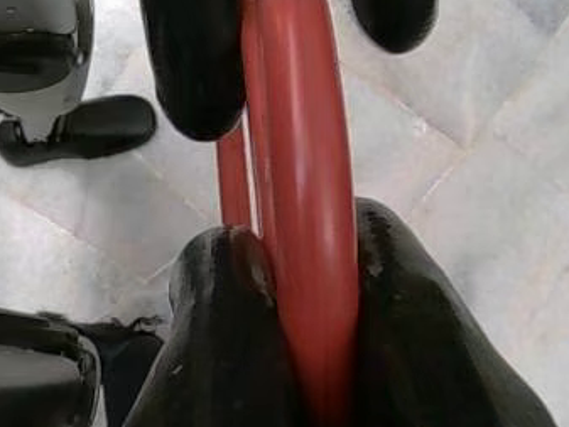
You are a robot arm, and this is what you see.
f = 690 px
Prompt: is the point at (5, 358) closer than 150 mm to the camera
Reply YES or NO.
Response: NO

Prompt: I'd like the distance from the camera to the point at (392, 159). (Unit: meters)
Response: 0.799 m

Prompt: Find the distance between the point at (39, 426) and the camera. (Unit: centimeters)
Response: 36.1 cm

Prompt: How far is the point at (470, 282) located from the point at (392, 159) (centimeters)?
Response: 16.5 cm

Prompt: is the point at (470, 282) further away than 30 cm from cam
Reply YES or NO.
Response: YES

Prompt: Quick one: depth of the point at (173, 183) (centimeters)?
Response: 77.0 cm

